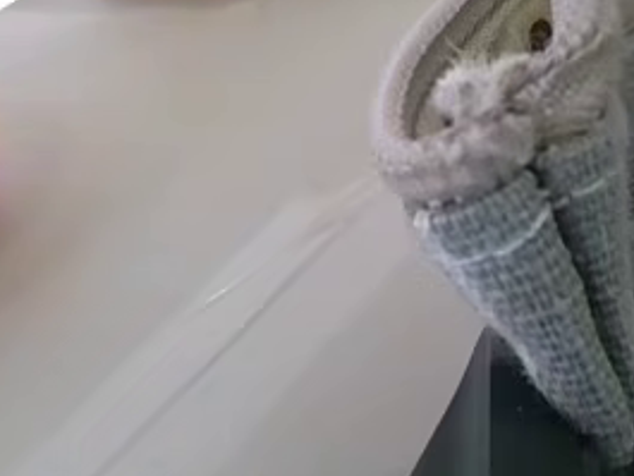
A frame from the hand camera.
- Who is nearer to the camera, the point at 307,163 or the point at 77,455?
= point at 77,455
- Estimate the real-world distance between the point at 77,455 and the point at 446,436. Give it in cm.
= 20.0
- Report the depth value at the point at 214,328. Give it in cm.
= 27.5
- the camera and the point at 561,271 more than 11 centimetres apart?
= nope
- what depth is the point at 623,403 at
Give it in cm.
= 6.6
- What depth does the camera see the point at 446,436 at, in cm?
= 6.9
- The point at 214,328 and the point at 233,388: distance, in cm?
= 2.8
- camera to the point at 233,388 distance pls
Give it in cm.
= 25.1
